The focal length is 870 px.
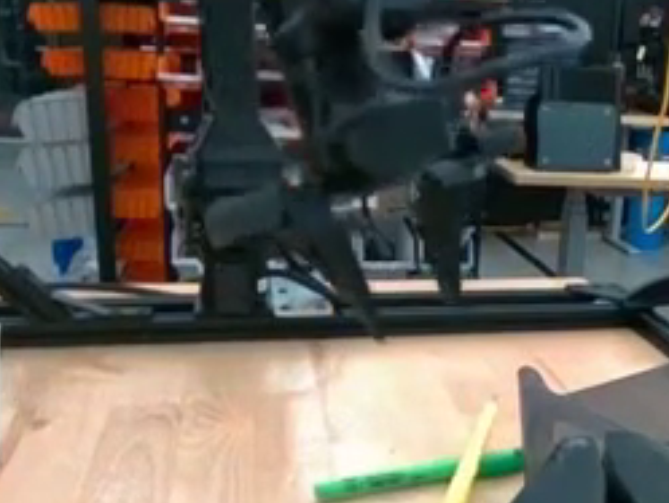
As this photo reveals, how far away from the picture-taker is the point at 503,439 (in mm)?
568

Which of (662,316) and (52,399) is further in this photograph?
(662,316)

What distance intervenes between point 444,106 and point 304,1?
8.4 centimetres

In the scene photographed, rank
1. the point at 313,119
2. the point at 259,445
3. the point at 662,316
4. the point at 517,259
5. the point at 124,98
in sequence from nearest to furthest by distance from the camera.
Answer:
the point at 313,119
the point at 259,445
the point at 662,316
the point at 124,98
the point at 517,259

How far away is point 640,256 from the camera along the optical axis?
3423 mm

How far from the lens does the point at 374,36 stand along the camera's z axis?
1.410ft

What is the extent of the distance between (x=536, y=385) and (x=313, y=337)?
301 mm

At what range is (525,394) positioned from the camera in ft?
1.73

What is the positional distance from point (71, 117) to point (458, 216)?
2.42 meters

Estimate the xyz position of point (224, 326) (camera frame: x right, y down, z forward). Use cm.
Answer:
(-8.9, 6.5, 76.6)

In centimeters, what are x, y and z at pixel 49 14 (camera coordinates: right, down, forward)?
(-79.4, -67.2, 276.6)

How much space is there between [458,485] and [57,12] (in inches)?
99.80

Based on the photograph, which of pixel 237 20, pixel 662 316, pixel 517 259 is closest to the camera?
pixel 237 20

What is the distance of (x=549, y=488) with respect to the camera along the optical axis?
8.3 centimetres

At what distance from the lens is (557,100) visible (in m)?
2.39

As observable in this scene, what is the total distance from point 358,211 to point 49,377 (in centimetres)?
31.6

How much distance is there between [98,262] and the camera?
2776mm

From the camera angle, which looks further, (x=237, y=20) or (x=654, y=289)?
(x=654, y=289)

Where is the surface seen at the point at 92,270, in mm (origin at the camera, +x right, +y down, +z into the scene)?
(-713, 64, 2841)

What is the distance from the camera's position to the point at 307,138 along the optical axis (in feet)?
1.59

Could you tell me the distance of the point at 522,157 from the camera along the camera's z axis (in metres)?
2.42

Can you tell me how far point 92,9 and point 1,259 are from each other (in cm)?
204.1

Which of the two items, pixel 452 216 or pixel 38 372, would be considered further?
pixel 38 372
